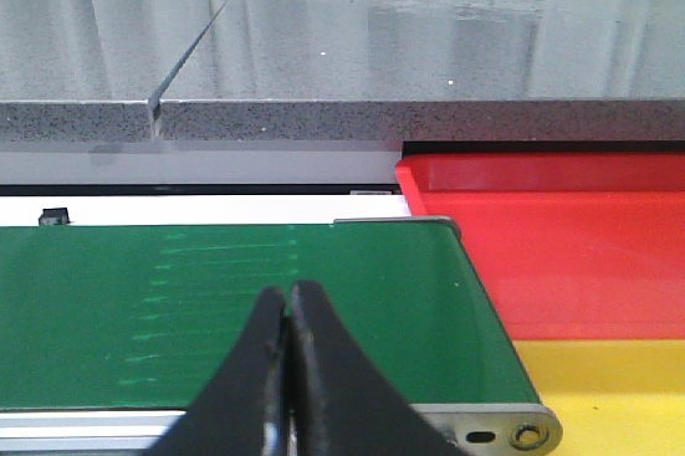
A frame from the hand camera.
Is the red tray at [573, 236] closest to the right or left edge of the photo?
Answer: right
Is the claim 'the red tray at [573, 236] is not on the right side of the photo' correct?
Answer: no
